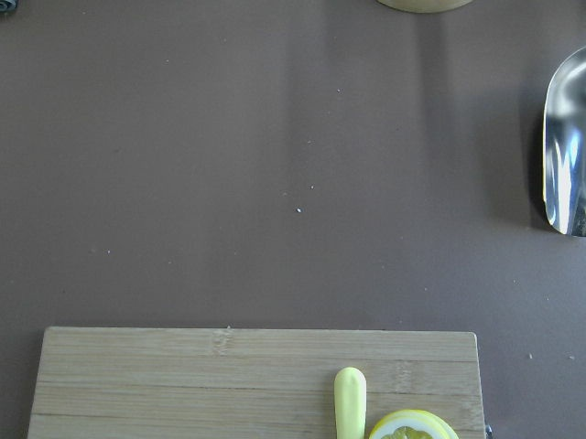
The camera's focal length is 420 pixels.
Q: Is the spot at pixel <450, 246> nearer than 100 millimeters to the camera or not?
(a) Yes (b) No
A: (b) No
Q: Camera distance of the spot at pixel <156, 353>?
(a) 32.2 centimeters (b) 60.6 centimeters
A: (a) 32.2 centimeters
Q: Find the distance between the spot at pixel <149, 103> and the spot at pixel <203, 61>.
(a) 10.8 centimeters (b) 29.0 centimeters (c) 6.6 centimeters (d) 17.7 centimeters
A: (c) 6.6 centimeters
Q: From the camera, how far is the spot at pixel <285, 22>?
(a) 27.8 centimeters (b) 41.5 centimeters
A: (b) 41.5 centimeters
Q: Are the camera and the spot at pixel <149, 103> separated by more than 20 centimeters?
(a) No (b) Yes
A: (b) Yes
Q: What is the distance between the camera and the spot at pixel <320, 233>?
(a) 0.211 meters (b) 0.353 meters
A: (b) 0.353 meters
